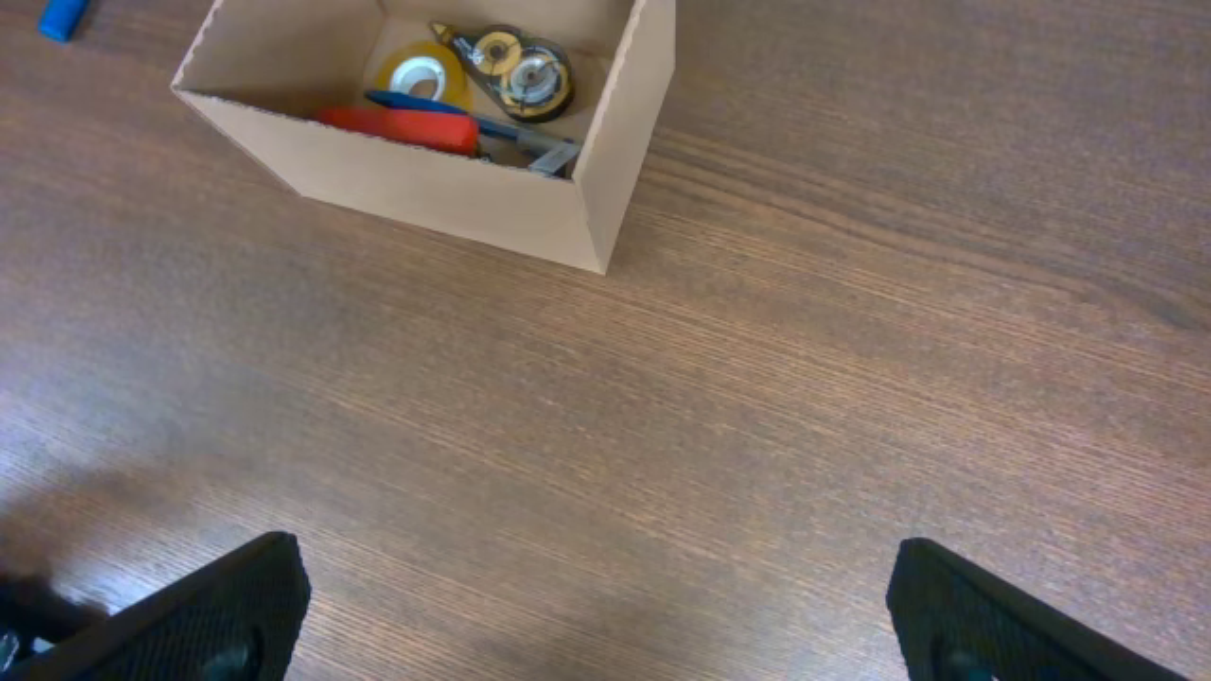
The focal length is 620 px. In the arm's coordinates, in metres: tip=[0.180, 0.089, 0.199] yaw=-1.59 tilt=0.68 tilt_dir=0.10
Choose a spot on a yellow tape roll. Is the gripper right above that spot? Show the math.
Yellow tape roll: at (456, 95)
Spot straight below the gripper: (644, 517)
Gap right in the picture ≈ -0.108 m
Gap up in the picture ≈ 0.236 m
Picture right, in the arm's axes = (cos(yaw), sin(yaw)) = (cos(-1.59), sin(-1.59)) = (-0.019, -1.000)
Picture up, in the arm's axes = (-sin(yaw), cos(yaw)) = (1.000, -0.019)
Move = gap right × picture right + gap up × picture up = -0.108 × (-0.019, -1.000) + 0.236 × (1.000, -0.019) = (0.238, 0.104) m
Target = tip + move = (0.180, 0.089) + (0.238, 0.104) = (0.418, 0.193) m
Distance to move = √(0.238² + 0.104²) = 0.260 m
Lined up (within 0.02 m)? 0.260 ≥ 0.02, so no
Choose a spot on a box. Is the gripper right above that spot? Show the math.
Box: at (284, 57)
Spot straight below the gripper: (644, 517)
Gap right in the picture ≈ -0.185 m
Gap up in the picture ≈ 0.231 m
Picture right, in the arm's axes = (cos(yaw), sin(yaw)) = (cos(-1.59), sin(-1.59)) = (-0.019, -1.000)
Picture up, in the arm's axes = (-sin(yaw), cos(yaw)) = (1.000, -0.019)
Move = gap right × picture right + gap up × picture up = -0.185 × (-0.019, -1.000) + 0.231 × (1.000, -0.019) = (0.235, 0.181) m
Target = tip + move = (0.180, 0.089) + (0.235, 0.181) = (0.415, 0.270) m
Distance to move = √(0.235² + 0.181²) = 0.297 m
Lined up (within 0.02 m)? 0.297 ≥ 0.02, so no
